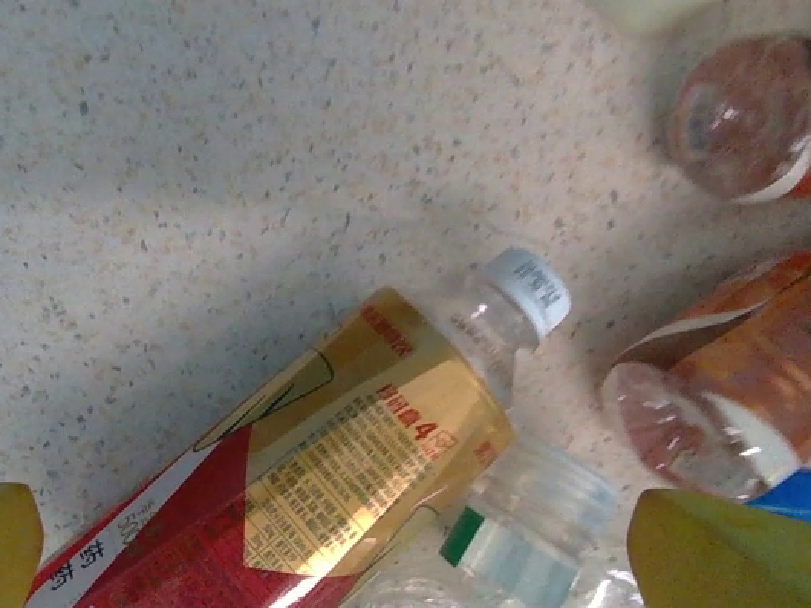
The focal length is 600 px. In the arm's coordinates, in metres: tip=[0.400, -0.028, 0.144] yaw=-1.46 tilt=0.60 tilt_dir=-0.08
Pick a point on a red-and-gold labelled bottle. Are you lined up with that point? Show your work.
Red-and-gold labelled bottle: at (296, 533)
Spot straight below the gripper: (302, 460)
Gap right in the picture ≈ -0.002 m
Gap up in the picture ≈ -0.019 m
Picture right, in the arm's axes = (cos(yaw), sin(yaw)) = (cos(-1.46), sin(-1.46)) = (0.111, -0.994)
Picture up, in the arm's axes = (-sin(yaw), cos(yaw)) = (0.994, 0.111)
Move = gap right * picture right + gap up * picture up = -0.002 * (0.111, -0.994) + (-0.019) * (0.994, 0.111) = (-0.019, 0.000) m
Goal = tip + move = (0.400, -0.028) + (-0.019, 0.000) = (0.381, -0.028) m
Length of the move = sqrt((-0.019)^2 + 0.000^2) = 0.019 m
Lined up (within 0.02 m)? 0.019 < 0.02, so yes
